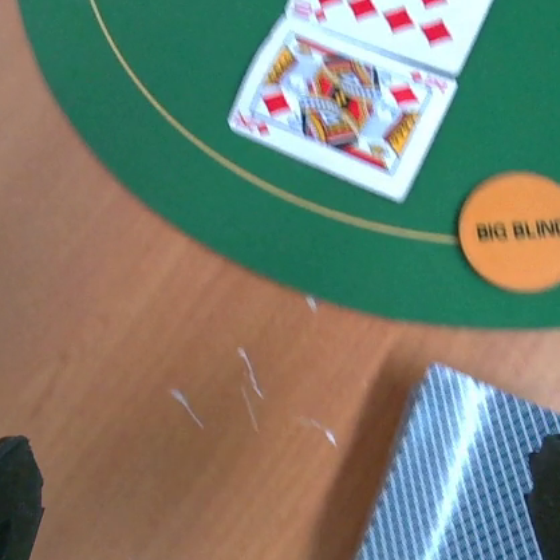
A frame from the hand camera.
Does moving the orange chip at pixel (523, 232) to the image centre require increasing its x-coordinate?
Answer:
No
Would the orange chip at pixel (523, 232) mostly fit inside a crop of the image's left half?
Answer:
No
